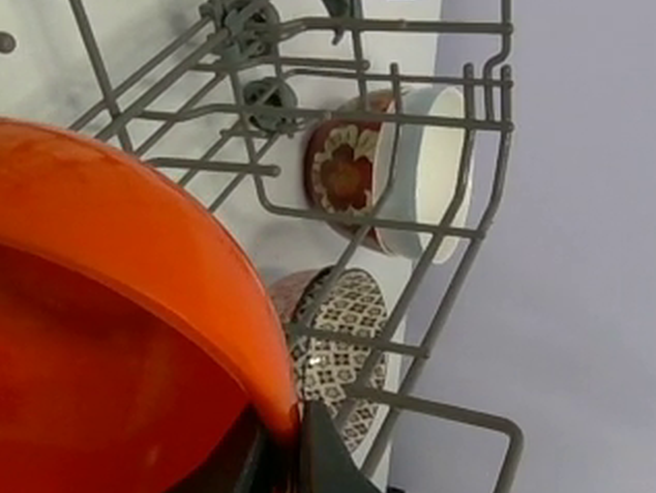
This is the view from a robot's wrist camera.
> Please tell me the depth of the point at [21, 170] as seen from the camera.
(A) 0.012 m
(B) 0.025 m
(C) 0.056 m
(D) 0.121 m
(D)
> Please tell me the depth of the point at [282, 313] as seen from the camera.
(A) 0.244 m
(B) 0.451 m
(B)
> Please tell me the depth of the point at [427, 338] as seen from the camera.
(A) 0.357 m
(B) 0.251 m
(A)
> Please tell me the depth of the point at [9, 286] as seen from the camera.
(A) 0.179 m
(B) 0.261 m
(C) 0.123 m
(A)
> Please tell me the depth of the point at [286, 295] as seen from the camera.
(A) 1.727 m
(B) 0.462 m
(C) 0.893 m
(B)
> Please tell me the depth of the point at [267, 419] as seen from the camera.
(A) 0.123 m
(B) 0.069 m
(A)
